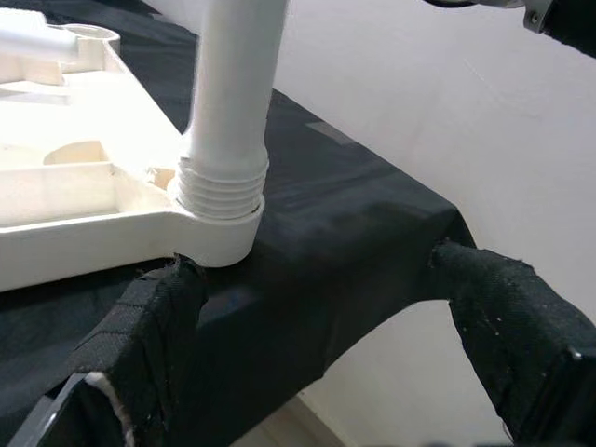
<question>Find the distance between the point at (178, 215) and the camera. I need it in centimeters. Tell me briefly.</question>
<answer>19.7 centimetres from the camera.</answer>
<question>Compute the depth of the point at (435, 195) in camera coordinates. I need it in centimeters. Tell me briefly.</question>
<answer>Estimated at 40.3 centimetres.</answer>
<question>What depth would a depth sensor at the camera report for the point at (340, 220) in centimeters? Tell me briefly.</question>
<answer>I'd say 31.2 centimetres.</answer>
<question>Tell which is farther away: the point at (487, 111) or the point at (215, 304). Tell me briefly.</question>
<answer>The point at (487, 111) is farther.</answer>
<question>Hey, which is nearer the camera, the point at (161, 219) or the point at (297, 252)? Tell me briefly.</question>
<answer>The point at (161, 219) is closer to the camera.</answer>
